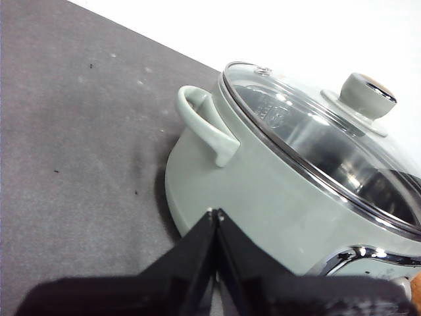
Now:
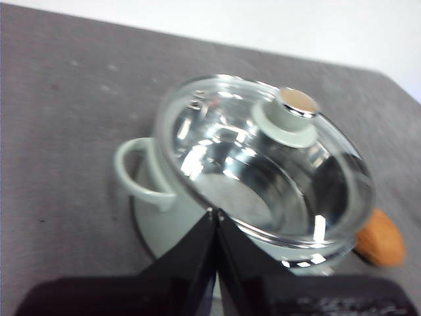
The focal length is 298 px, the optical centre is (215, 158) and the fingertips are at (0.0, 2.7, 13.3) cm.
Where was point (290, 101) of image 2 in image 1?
[372, 81]
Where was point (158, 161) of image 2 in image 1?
[221, 109]
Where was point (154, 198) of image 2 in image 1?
[217, 139]
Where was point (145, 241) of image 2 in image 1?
[172, 216]
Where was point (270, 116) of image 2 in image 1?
[343, 96]
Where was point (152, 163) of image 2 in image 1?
[213, 110]
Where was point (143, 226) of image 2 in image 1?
[177, 195]
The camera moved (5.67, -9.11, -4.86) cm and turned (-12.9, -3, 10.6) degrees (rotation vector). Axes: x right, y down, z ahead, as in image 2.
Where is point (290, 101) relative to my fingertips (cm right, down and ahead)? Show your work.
Same point in image 1: (372, 81)
Lens distortion: small
Without the rotation = (372, 81) rotated by (12.9, 3, -10.6) degrees = (384, -34)
Disparity in y = -34 - 101 = -135 px
Pixels from centre = -34 - 158 = -192 px
Depth = (focal length * move down - pixels from centre * move ahead) / disparity = (298 * (-9.11) - (-192) * (-4.86)) / (-135) = (-2714.78 - 933.12) / (-135) = -3647.9 / (-135) = 27.0 cm
Right of the camera = (x - centre x) * depth / focal length = (290 - 215) * 27.0 / 298 = 6.8 cm
Down from the camera = (y - centre y) * depth / focal length = (101 - 158) * 27.0 / 298 = -5.2 cm
Offset = (right, down, depth) - fingertips = (6.8, -5.2, 27.0) - (0.0, 2.7, 13.3) = (6.8, -7.9, 13.7) cm
Is that point where the fingertips would close? no
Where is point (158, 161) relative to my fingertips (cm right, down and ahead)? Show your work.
Same point in image 1: (221, 109)
Lens distortion: small
Without the rotation = (221, 109) rotated by (12.9, 3, -10.6) degrees = (221, 35)
Disparity in y = 35 - 161 = -126 px
Pixels from centre = 35 - 158 = -123 px
Depth = (focal length * move down - pixels from centre * move ahead) / disparity = (298 * (-9.11) - (-123) * (-4.86)) / (-126) = (-2714.78 - 597.78) / (-126) = -3312.56 / (-126) = 26.3 cm
Right of the camera = (x - centre x) * depth / focal length = (158 - 215) * 26.3 / 298 = -5.0 cm
Down from the camera = (y - centre y) * depth / focal length = (161 - 158) * 26.3 / 298 = 0.3 cm
Offset = (right, down, depth) - fingertips = (-5.0, 0.3, 26.3) - (0.0, 2.7, 13.3) = (-5.0, -2.4, 13.0) cm
Is that point where the fingertips would close? no
